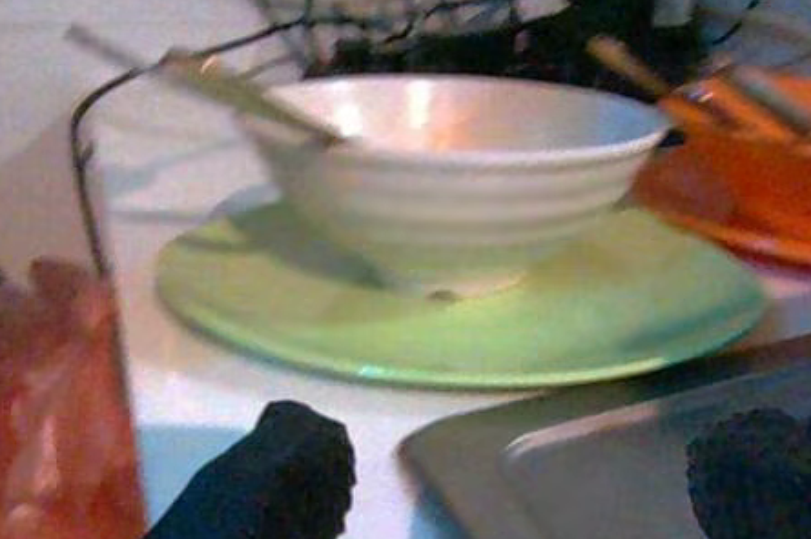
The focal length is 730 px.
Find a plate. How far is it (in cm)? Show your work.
Location: (644, 295)
Edges: (158, 291), (763, 301)
Span in the image = sqrt((763 - 158)**2 + (301 - 291)**2) = 605 px
Real span ~ 21.8 cm
Depth = focal length * real span / span in the image = 730 * 21.8 / 605 = 26.3 cm
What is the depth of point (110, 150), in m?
0.500
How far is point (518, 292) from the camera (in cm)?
28.3
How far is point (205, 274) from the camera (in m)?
0.282
